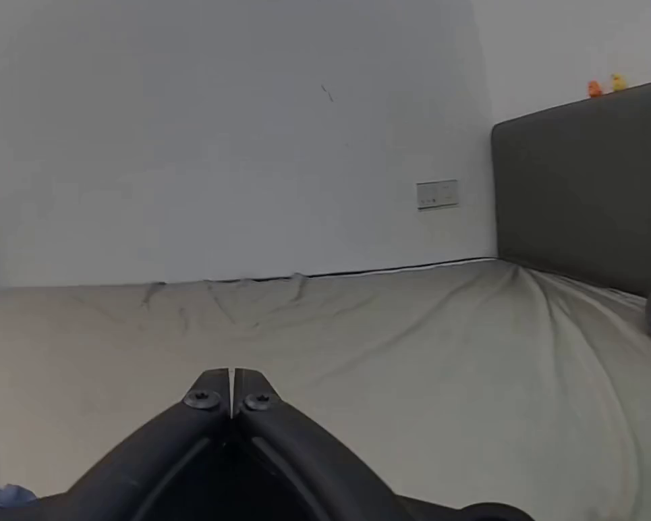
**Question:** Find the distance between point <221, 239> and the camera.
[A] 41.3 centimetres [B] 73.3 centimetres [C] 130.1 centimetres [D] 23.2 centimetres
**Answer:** C

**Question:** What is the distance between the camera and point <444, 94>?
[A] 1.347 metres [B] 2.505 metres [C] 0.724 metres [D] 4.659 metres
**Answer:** A

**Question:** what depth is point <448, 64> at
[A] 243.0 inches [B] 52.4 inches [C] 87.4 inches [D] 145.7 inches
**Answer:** B

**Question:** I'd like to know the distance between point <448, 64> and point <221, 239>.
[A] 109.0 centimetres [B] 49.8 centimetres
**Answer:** A

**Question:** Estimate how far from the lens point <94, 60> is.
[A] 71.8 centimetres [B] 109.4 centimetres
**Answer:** B

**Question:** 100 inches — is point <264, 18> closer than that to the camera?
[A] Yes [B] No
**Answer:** A

